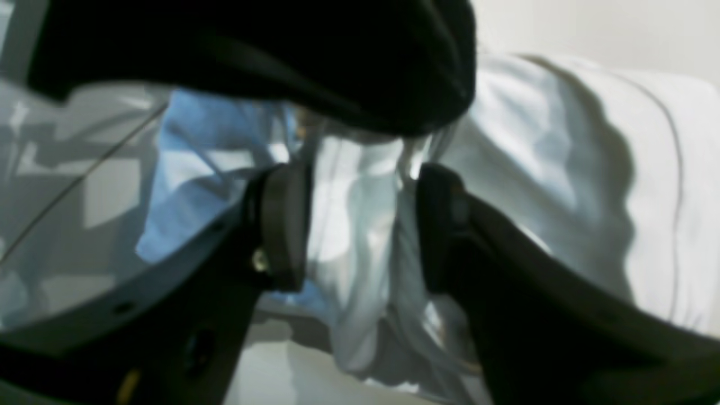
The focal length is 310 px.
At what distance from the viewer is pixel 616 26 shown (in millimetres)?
183

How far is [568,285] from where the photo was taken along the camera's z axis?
2.38 inches

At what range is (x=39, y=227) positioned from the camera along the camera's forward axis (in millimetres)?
161

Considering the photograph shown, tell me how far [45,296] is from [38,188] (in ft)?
0.188

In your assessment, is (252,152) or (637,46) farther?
(637,46)

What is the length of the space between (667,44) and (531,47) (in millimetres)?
88

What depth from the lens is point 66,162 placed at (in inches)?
6.39

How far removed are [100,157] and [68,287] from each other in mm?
70

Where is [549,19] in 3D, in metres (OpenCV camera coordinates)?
(0.111, -0.108, 0.180)

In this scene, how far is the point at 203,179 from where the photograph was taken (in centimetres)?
11.4

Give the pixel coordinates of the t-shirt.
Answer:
(562, 169)

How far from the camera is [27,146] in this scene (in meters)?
0.162

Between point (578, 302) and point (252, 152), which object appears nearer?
point (578, 302)

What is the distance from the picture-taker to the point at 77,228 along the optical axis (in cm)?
16.1

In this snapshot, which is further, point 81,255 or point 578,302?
point 81,255

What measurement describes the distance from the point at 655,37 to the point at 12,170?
0.375 m

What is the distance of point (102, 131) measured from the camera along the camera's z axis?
0.164m

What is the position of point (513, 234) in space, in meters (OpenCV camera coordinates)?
(0.038, 0.008, 0.076)
